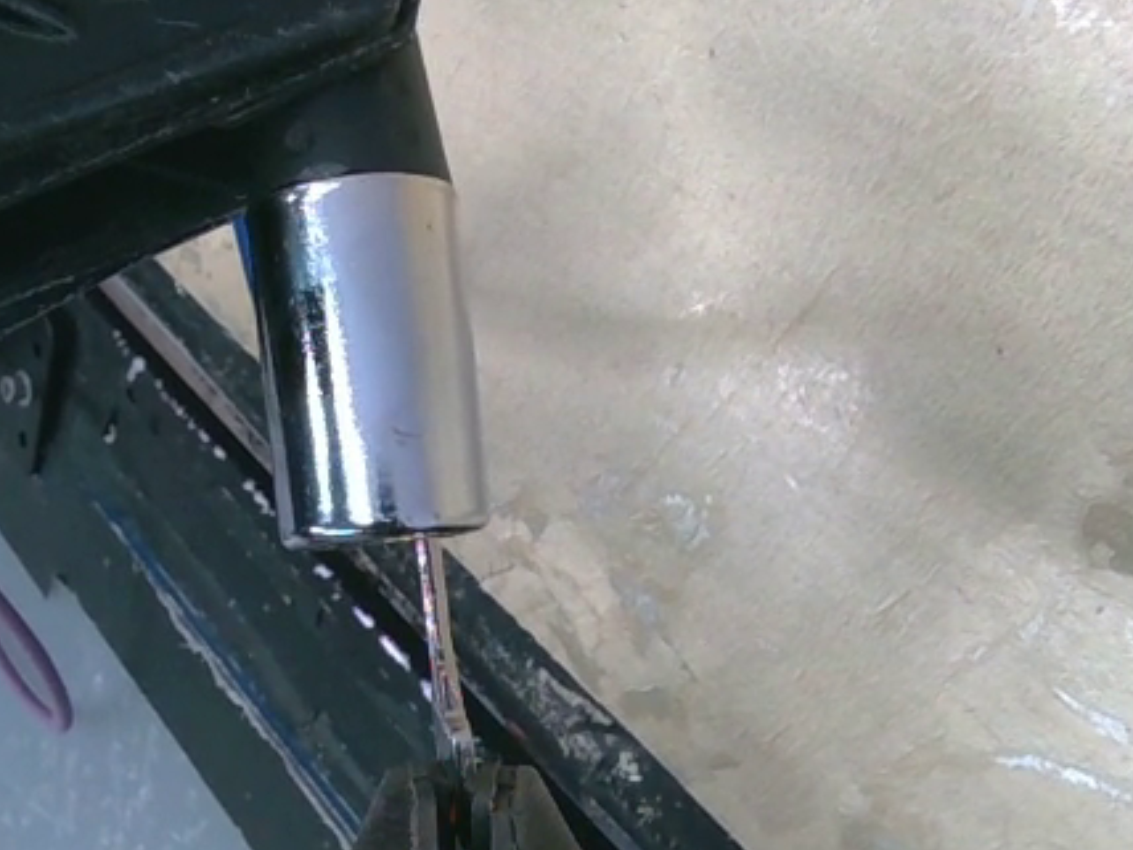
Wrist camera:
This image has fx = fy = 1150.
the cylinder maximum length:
40 mm.
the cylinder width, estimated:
24 mm.
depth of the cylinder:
125 mm.
